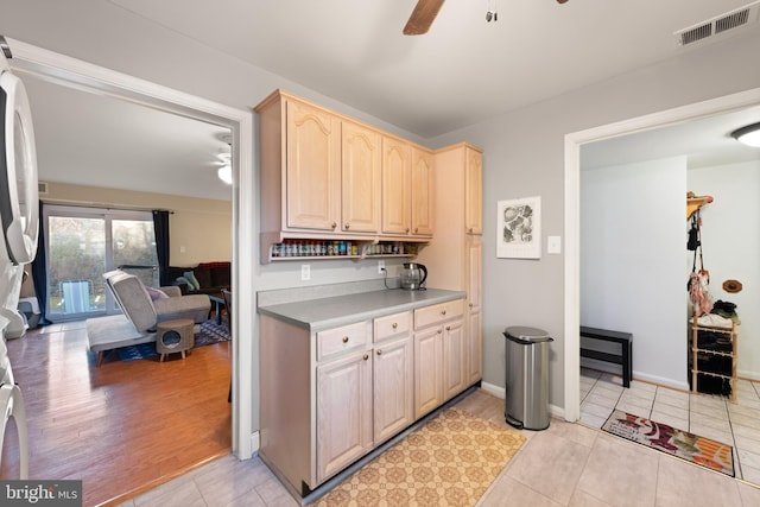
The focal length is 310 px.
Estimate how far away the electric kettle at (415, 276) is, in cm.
284.8
